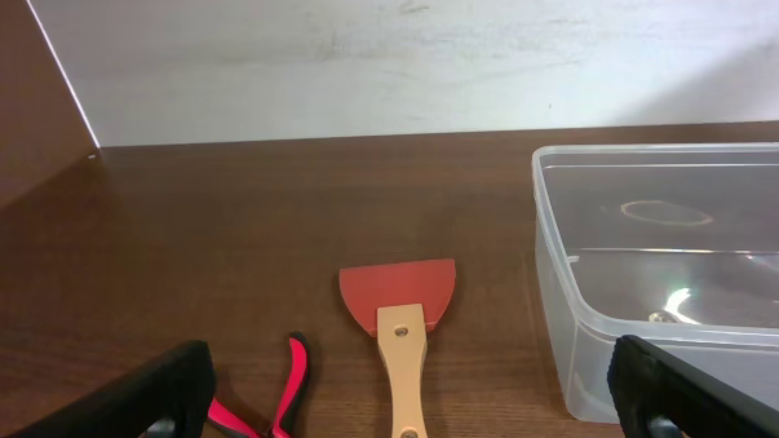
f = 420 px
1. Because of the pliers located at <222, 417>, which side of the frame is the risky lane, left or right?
Left
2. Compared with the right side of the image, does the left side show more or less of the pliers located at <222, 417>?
More
